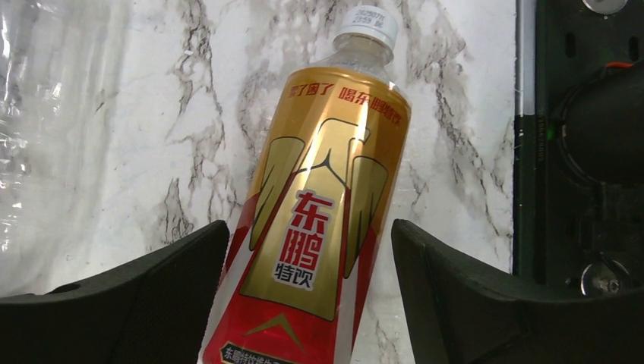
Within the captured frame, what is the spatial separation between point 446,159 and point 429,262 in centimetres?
11.9

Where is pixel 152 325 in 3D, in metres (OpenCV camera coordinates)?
(-0.044, 0.035, 0.083)

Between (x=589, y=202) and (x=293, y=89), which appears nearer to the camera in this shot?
(x=293, y=89)

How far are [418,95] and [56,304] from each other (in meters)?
0.198

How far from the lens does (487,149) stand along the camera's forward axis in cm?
20.5

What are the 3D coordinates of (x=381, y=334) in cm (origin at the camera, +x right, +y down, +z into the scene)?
(3.4, 8.8, 19.5)

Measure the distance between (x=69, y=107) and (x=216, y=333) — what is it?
0.552ft

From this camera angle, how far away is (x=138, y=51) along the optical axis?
0.661 feet

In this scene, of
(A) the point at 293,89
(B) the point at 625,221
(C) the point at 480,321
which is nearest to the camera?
(C) the point at 480,321

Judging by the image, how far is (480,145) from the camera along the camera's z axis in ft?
0.671

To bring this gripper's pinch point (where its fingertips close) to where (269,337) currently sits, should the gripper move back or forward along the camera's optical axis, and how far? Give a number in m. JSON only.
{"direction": "back", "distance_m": 0.022}

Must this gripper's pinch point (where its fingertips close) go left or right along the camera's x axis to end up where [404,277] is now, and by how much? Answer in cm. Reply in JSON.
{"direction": "right", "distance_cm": 3.9}

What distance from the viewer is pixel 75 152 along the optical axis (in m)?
0.196

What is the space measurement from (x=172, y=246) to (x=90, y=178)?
0.127 metres

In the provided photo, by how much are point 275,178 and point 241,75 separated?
97 mm

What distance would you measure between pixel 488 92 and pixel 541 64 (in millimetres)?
37

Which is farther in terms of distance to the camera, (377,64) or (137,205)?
(137,205)

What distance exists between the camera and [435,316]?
0.096 m

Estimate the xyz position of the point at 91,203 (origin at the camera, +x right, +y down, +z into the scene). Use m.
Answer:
(-0.139, 0.010, 0.194)

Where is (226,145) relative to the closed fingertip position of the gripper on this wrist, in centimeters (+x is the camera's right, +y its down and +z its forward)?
(-5.2, -4.3, 5.0)

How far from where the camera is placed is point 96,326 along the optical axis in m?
0.062

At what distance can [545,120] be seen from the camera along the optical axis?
0.202 m

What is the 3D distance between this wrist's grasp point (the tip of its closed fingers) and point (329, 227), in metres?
0.019

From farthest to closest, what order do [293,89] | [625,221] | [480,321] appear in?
[625,221], [293,89], [480,321]

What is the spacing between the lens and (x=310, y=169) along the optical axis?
0.134 metres

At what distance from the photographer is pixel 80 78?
0.199 meters
